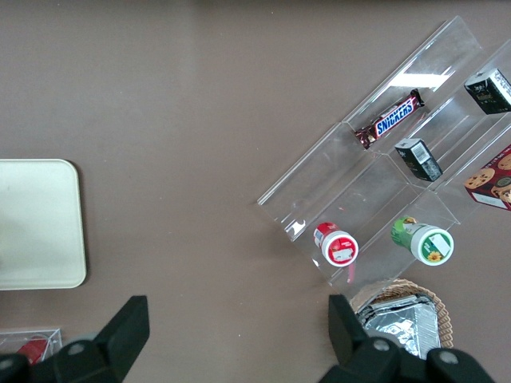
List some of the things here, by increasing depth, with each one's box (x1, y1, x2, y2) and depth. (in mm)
1. white green canister: [391, 217, 454, 266]; 419 mm
2. white red canister: [314, 223, 358, 267]; 442 mm
3. small black box: [395, 139, 442, 182]; 478 mm
4. chocolate candy bar: [355, 89, 424, 149]; 556 mm
5. clear plastic tiered tray: [258, 17, 511, 310]; 626 mm

